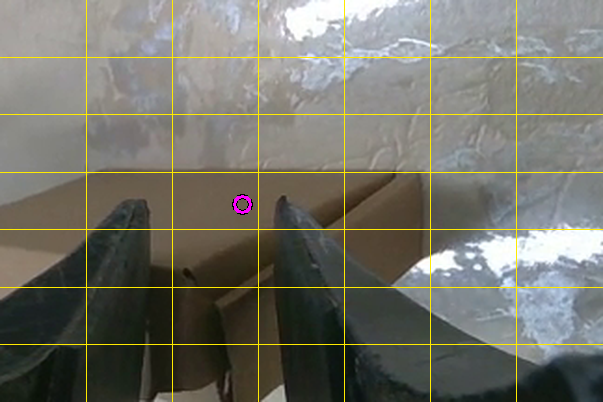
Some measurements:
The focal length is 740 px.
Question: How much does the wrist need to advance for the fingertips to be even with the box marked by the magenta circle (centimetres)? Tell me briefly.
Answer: I'd say 2.3 centimeters.

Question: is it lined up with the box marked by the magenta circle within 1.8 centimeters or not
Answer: no

